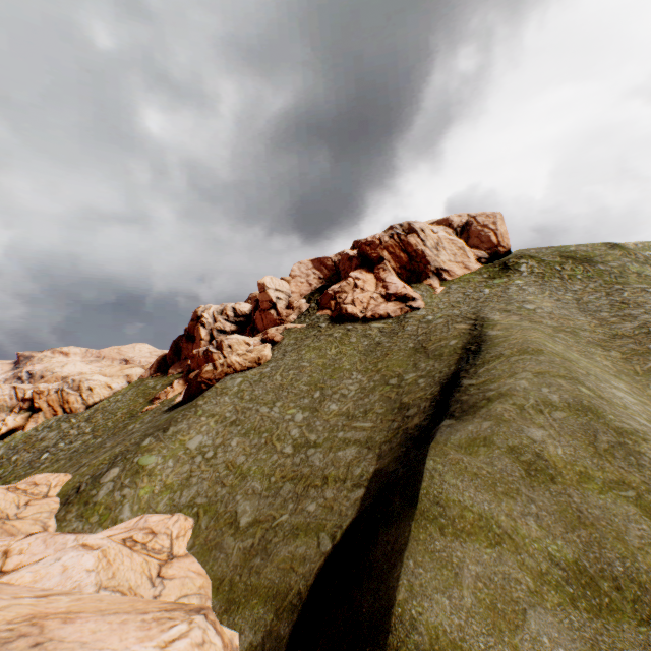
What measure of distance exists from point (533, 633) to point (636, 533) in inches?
178

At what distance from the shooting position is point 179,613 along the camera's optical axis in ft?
31.8

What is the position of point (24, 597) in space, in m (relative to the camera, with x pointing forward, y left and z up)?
(9.87, 9.11, -8.25)

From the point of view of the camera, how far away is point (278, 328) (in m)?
48.1

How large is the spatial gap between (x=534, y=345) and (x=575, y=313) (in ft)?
53.8

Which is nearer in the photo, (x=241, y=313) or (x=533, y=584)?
(x=533, y=584)

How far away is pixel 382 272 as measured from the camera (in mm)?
49000

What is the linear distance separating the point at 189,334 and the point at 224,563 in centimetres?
4980

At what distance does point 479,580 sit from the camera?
8.55 m

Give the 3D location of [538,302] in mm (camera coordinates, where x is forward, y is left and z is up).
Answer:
(35438, -23200, 2492)

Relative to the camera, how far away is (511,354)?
20266mm

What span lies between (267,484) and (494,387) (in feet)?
49.9

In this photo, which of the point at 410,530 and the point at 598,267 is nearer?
the point at 410,530

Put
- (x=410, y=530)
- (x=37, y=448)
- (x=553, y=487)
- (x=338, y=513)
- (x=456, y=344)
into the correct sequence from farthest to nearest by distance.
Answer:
(x=37, y=448)
(x=456, y=344)
(x=338, y=513)
(x=553, y=487)
(x=410, y=530)

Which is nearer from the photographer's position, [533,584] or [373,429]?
[533,584]

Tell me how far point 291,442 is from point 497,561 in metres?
17.6

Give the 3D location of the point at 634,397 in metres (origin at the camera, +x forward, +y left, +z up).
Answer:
(17.02, -16.14, -3.75)

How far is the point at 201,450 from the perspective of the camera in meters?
26.3

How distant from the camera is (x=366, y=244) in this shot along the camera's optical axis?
52.0 metres

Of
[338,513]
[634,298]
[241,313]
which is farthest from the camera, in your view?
[241,313]

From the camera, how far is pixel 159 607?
389 inches

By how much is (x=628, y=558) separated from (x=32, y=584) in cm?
2030

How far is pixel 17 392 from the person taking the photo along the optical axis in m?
59.9
